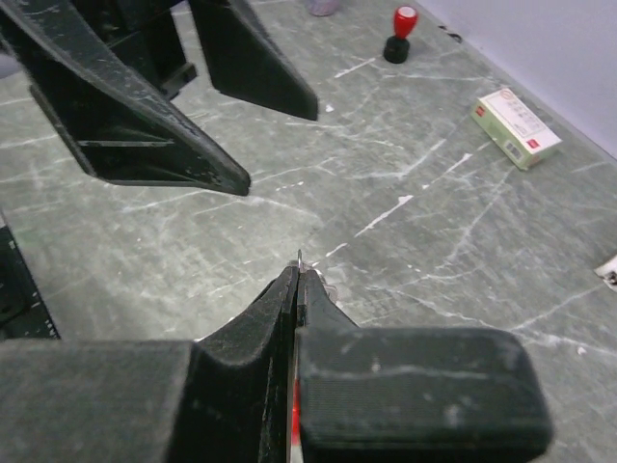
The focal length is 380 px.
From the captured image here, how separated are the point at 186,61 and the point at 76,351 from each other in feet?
0.77

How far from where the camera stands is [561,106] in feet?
1.91

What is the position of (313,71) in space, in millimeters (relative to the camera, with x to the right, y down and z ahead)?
(-3, -243, 586)

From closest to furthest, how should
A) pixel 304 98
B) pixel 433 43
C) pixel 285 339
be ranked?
pixel 285 339 < pixel 304 98 < pixel 433 43

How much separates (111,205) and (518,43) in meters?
0.64

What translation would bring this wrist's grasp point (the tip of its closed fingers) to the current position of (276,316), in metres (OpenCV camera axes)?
(-0.007, 0.005, -0.057)

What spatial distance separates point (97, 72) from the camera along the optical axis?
144 mm

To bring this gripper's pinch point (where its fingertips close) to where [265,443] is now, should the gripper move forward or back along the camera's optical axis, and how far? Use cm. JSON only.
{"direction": "back", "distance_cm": 8.3}

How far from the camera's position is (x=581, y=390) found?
1.313 feet

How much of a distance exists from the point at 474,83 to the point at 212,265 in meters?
0.48

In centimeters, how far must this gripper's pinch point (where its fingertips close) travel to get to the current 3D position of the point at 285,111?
10.8

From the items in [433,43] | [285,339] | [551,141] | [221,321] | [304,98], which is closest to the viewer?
[285,339]

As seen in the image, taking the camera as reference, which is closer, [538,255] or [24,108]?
[538,255]

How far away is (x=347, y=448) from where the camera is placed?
0.03 metres

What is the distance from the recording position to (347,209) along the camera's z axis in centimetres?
48.2

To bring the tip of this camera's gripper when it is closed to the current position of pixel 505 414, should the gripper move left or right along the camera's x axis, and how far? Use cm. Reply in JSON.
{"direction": "right", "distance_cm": 1.8}

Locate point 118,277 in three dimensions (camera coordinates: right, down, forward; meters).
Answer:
(-0.226, 0.056, 0.431)

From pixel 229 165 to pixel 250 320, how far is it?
9.4cm

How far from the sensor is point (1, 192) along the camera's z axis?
472 millimetres

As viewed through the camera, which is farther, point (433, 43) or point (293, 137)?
point (433, 43)

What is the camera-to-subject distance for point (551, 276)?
1.494 ft

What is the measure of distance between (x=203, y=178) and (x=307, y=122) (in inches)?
15.18

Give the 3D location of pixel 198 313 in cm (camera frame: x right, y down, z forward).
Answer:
(-13.0, 9.3, 41.7)

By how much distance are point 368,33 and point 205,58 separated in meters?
0.49

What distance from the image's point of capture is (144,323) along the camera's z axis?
0.41 metres

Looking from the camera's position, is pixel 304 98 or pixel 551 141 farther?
pixel 551 141

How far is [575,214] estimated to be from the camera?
1.624ft
